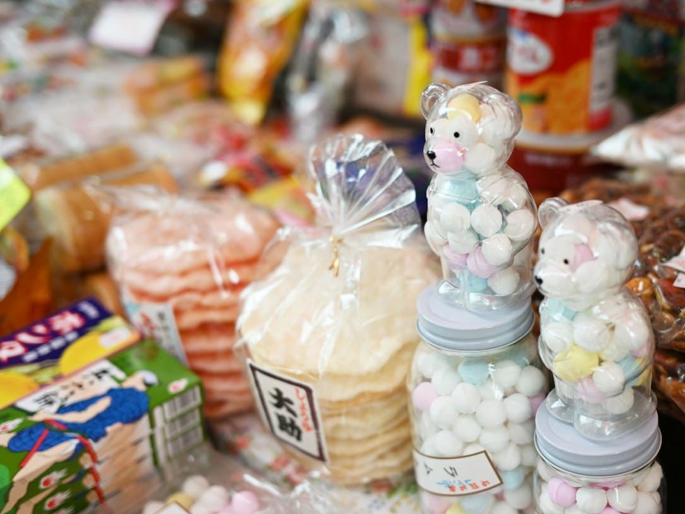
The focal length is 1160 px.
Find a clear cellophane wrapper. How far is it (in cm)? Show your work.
Pixel: (342, 315)
Endpoints: (330, 472), (357, 135)
Apparent size = √((357 − 330)² + (472 − 135)²) = 338 px
Physical size ≈ 18.2 cm
Depth = focal length × physical size ÷ apparent size = 1160 × 18.2 ÷ 338 = 62.5 cm
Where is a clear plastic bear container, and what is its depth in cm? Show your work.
Pixel: (592, 319)
Endpoints: (576, 205), (610, 436)
Apparent size = √((610 − 576)² + (436 − 205)²) = 233 px
Physical size ≈ 10.0 cm
Depth = focal length × physical size ÷ apparent size = 1160 × 10.0 ÷ 233 = 49.8 cm
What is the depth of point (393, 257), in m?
0.64
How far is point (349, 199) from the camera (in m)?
0.63
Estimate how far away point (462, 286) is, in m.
0.56
